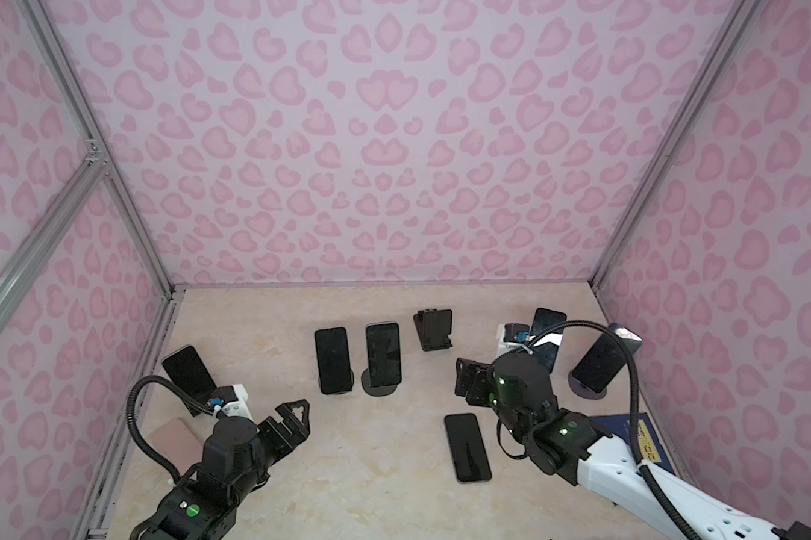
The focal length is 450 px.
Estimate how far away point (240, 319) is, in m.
1.157
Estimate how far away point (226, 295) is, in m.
1.216
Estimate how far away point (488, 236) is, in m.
1.158
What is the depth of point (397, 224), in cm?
112.2
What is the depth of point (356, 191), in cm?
105.3
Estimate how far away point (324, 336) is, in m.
0.954
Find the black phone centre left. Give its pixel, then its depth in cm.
(334, 361), 96.8 cm
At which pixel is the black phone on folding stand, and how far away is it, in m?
(463, 441), 0.936 m
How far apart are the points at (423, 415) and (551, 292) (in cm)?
53.2
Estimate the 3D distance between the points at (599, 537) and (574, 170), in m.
0.767
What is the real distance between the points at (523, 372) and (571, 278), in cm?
80.0
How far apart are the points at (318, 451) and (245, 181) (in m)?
0.620
